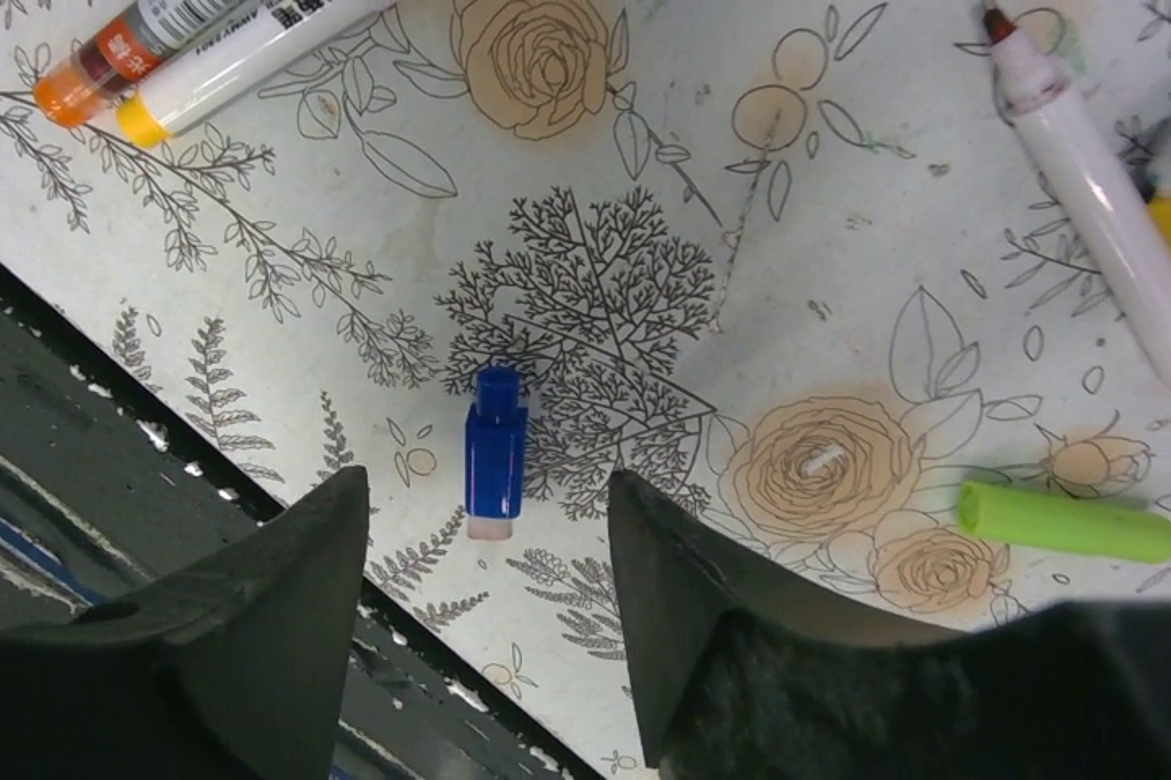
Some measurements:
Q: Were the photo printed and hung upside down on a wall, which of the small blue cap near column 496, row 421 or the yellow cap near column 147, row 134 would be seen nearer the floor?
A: the yellow cap
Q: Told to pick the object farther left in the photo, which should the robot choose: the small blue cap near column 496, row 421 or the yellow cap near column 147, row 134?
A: the yellow cap
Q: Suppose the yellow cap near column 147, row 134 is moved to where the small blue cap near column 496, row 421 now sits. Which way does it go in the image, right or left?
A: right
